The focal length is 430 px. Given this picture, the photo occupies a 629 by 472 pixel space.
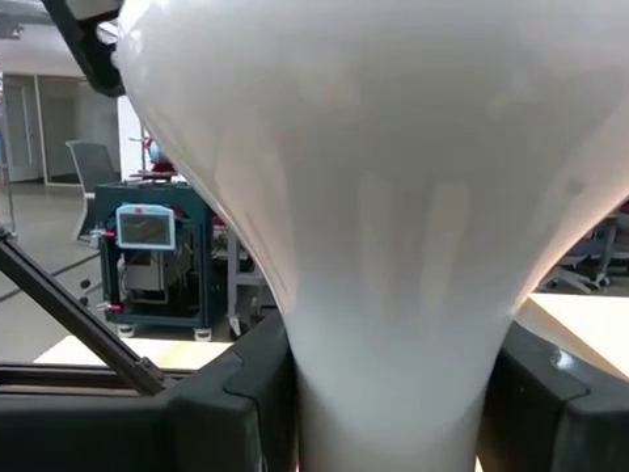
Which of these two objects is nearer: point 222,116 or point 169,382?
point 222,116

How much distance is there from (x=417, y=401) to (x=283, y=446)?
2.5 centimetres

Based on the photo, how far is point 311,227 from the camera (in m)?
0.06

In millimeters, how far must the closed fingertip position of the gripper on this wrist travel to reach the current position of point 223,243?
2524

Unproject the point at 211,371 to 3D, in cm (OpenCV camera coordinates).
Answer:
(-1.6, 2.1, 6.7)

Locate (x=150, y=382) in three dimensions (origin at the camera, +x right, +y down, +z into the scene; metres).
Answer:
(-0.176, 0.157, 0.465)

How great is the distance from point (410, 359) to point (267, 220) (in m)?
0.03

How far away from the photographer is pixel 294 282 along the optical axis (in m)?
0.07

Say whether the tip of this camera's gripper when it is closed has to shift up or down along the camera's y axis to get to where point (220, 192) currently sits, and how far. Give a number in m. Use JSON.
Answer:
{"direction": "up", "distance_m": 0.026}

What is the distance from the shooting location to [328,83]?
0.05 m

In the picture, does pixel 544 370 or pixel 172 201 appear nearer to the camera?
pixel 544 370

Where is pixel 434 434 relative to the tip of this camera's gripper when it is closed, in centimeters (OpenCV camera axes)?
(0.4, 1.7, -3.4)

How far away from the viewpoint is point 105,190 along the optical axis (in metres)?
2.24

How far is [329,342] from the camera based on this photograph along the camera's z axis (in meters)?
0.07

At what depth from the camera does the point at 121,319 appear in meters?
2.35

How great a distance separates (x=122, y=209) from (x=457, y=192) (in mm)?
2382

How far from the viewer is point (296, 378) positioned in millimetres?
79

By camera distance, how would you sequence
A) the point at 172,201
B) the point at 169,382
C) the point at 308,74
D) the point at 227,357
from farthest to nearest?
1. the point at 172,201
2. the point at 169,382
3. the point at 227,357
4. the point at 308,74

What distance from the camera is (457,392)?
0.07 metres

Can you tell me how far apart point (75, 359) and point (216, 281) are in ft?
6.31

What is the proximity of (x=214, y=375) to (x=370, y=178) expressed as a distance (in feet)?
0.12

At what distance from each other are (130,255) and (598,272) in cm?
327.2

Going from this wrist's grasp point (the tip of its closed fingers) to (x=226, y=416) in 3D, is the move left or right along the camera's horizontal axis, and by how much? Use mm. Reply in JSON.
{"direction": "left", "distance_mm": 27}

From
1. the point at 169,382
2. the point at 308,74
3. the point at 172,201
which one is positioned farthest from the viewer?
the point at 172,201

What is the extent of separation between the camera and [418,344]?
0.07 metres

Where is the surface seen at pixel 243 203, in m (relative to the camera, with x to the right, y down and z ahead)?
(-0.011, -0.005, 0.066)

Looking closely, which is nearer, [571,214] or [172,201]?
[571,214]
